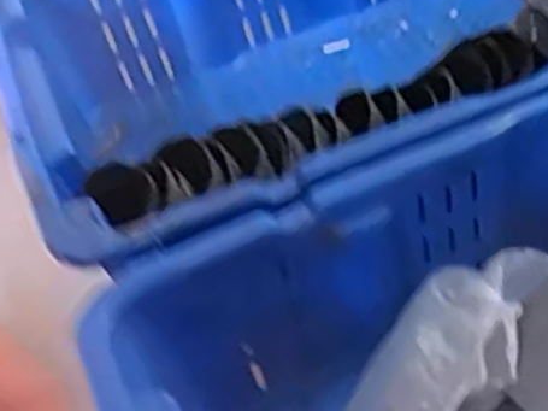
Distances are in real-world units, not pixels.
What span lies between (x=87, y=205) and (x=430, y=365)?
0.265 m

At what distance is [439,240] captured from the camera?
631 millimetres

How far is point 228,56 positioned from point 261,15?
0.060 meters

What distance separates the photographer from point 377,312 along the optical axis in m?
0.622

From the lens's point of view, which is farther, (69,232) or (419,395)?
(69,232)

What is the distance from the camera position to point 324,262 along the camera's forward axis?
59.7cm

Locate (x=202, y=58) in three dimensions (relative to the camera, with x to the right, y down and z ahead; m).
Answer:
(-0.075, -0.163, 1.004)

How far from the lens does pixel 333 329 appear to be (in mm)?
629

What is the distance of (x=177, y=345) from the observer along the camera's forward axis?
61.8 centimetres

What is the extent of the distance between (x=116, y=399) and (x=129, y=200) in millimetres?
172

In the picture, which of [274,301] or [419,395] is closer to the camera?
[419,395]

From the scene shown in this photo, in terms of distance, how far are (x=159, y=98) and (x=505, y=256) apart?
55.9 centimetres

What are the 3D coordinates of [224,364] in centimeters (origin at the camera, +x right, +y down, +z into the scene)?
(-3.3, 11.4, 63.4)

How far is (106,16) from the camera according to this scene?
3.129 ft

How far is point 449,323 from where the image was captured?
0.507m

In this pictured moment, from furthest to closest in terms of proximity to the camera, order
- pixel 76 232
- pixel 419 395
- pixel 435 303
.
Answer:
1. pixel 76 232
2. pixel 435 303
3. pixel 419 395

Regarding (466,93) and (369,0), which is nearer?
(466,93)

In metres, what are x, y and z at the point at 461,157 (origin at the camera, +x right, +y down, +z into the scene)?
(0.135, -0.035, 0.612)

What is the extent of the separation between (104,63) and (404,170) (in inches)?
18.61

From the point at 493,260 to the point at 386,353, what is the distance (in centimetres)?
9.8

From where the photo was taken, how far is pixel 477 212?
621 mm

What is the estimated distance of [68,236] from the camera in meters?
0.608

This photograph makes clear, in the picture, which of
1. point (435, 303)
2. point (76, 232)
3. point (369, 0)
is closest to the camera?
point (435, 303)
